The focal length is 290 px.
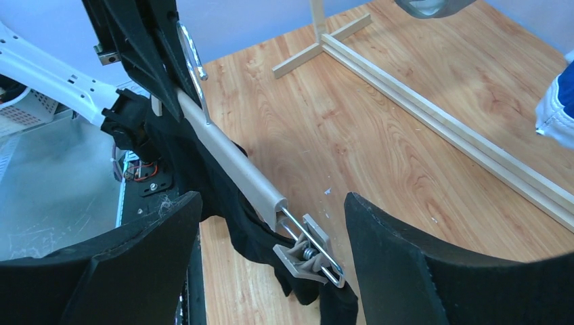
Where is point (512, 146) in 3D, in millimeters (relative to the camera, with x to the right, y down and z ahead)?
(348, -22, 440)

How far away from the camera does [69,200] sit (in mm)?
605

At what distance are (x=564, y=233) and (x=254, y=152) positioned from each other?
464 millimetres

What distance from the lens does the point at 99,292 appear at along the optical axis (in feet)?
0.221

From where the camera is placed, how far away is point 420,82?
1.823 feet

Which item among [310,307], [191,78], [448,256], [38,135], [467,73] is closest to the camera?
[448,256]

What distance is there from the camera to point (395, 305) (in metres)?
0.081

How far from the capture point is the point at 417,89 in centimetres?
54.8

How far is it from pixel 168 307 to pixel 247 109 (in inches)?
21.67

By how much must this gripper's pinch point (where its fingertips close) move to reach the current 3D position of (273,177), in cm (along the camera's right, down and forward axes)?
(-1.4, 1.0, 36.6)

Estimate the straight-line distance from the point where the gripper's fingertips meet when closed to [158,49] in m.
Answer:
0.179

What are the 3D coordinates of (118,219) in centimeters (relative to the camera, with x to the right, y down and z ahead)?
(-31.0, 11.0, 54.1)

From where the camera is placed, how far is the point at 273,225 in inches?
6.82

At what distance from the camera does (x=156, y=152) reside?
57.5 centimetres

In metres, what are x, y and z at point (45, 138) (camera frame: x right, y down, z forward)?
(-0.622, -0.059, 0.750)

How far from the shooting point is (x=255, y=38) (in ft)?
2.579

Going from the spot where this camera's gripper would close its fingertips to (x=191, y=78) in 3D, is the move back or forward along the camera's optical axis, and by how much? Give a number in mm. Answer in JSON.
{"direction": "forward", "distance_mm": 109}

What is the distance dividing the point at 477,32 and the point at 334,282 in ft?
2.180

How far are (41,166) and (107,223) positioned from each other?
1.002 feet

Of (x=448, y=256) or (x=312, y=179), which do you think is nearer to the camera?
(x=448, y=256)

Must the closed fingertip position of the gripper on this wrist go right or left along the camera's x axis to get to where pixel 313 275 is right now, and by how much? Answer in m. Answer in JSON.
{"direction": "right", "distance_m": 0.021}

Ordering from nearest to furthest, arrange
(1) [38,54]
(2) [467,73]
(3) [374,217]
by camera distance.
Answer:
1. (3) [374,217]
2. (1) [38,54]
3. (2) [467,73]

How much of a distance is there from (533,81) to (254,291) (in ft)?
1.891

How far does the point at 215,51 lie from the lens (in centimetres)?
78.8

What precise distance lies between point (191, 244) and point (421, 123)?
476 mm

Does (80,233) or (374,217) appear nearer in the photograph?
(374,217)

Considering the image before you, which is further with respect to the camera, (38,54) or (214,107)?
(214,107)
